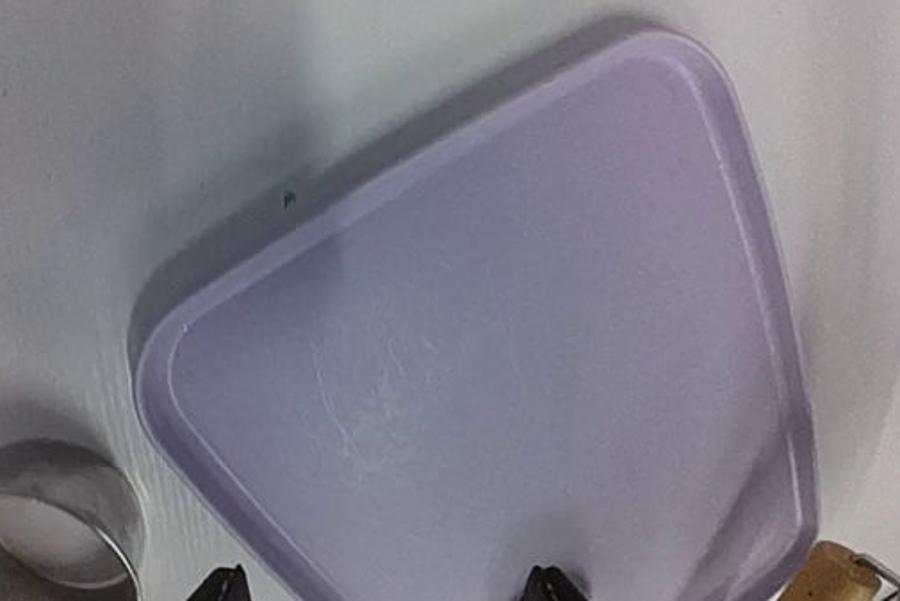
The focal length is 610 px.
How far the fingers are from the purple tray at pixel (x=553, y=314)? Something like 126 millimetres.
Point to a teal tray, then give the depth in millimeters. I don't see a teal tray.
